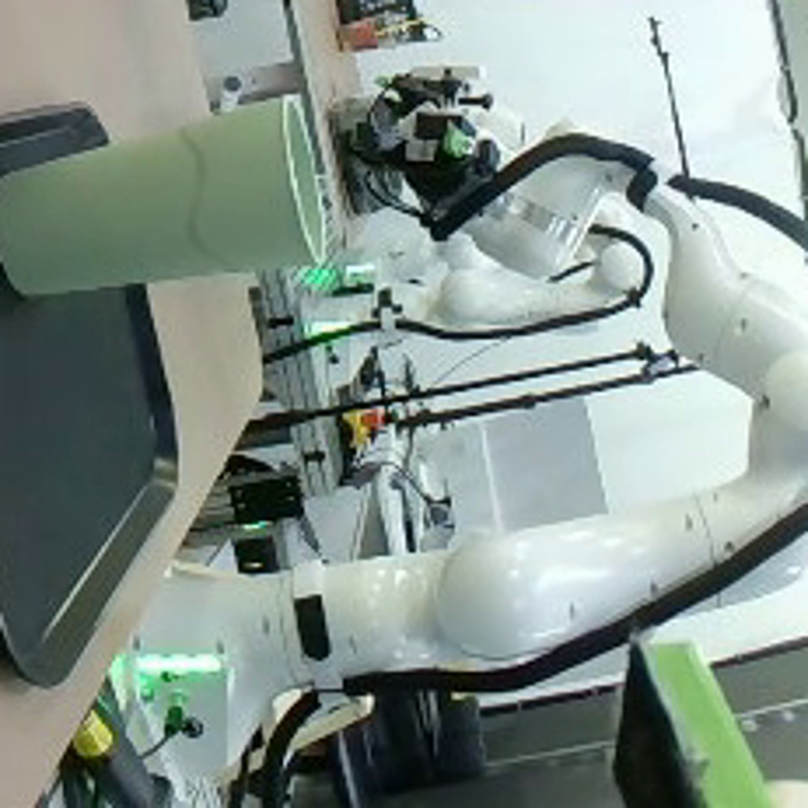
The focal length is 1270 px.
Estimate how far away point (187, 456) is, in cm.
90.7
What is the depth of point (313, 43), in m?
2.611
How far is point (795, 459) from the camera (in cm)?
105.2
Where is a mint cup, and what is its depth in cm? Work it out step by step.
Position in the image: (218, 197)
Edge pixels: (148, 137), (166, 279)
Size in pixels = sqrt((166 - 148)^2 + (279 - 137)^2) = 143 px
Real size: about 7.0 cm
Distance = focal length * real size / size in pixels = 1270 * 7.0 / 143 = 62.2 cm
